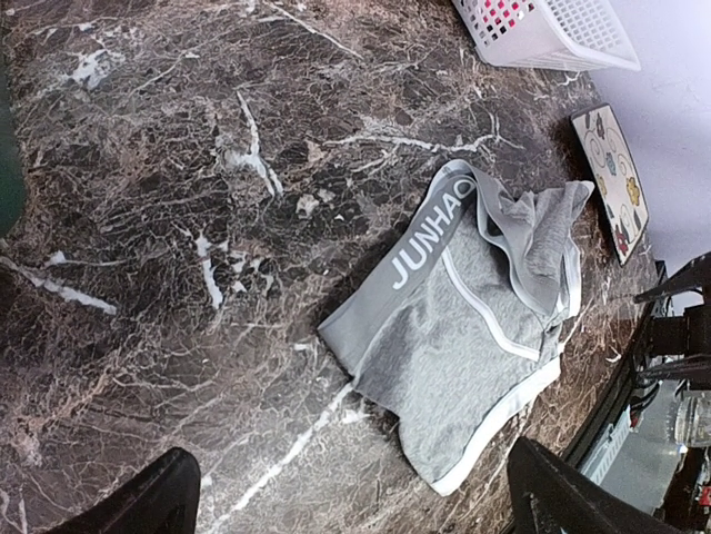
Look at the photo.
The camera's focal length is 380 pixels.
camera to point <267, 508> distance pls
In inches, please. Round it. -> 7
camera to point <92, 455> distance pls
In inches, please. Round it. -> 6
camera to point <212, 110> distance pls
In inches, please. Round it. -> 8
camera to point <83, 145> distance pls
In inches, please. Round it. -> 6
